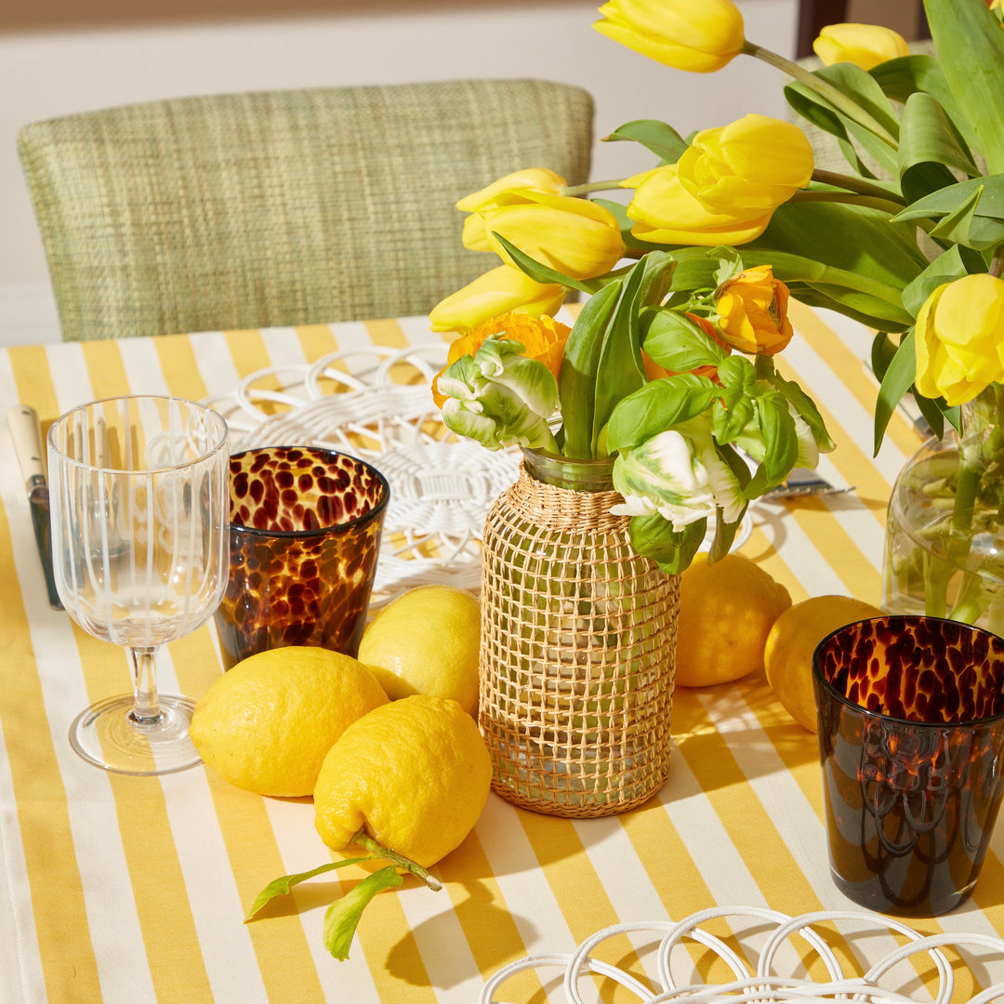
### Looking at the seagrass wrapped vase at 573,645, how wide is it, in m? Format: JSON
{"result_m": 0.085}

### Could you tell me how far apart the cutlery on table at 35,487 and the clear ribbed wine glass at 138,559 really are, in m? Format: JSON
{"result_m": 0.198}

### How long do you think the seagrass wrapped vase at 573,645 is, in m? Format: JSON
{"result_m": 0.158}

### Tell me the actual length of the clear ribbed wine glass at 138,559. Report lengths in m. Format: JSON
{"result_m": 0.172}

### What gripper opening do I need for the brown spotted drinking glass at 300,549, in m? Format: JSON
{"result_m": 0.097}

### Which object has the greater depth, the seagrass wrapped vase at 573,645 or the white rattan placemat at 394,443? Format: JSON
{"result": "white rattan placemat"}

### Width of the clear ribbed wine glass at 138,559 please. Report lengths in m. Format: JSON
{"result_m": 0.078}

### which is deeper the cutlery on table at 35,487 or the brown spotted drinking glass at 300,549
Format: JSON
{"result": "cutlery on table"}

